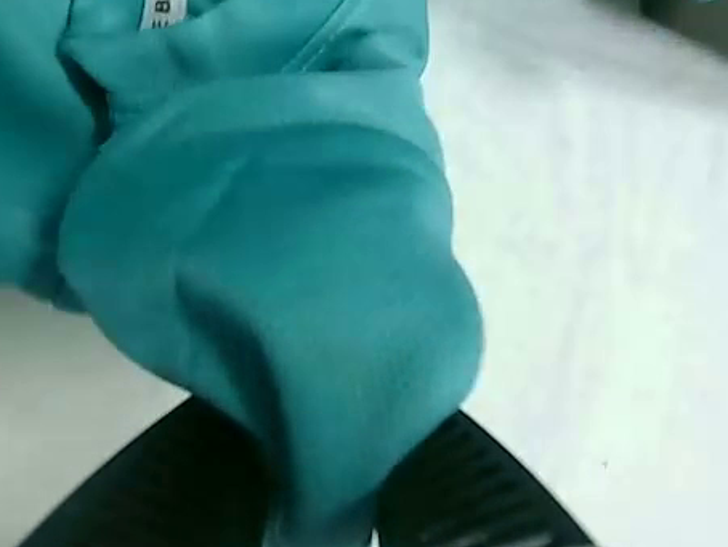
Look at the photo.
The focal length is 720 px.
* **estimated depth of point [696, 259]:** 18.6 cm
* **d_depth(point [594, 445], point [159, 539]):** 9.7 cm
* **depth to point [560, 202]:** 18.1 cm
